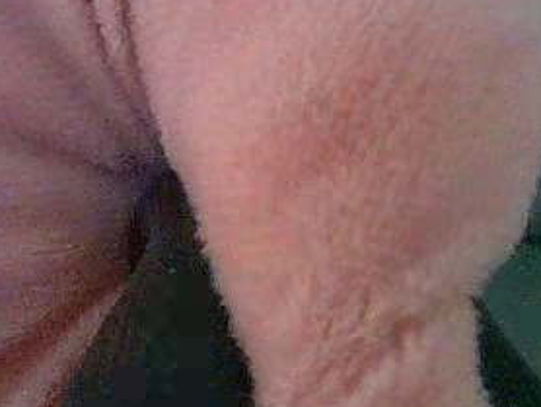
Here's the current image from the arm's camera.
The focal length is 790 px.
what depth is the surface at (232, 111) at
(Unit: mm) 62mm, roughly.
dist the surface at (339, 252) to the surface at (512, 63) (mm)? ~20mm
Depth to the surface at (380, 318), please. (Unit: mm) Its depth is about 58mm.
I need to know which is nearer the camera, the surface at (39, 289) or the surface at (512, 63). The surface at (512, 63) is nearer.
Which is at less depth: the surface at (339, 252) or the surface at (36, 18)? The surface at (339, 252) is the nearer one.
Taking 100mm as the threshold, is the surface at (448, 119) beyond it from the camera? no
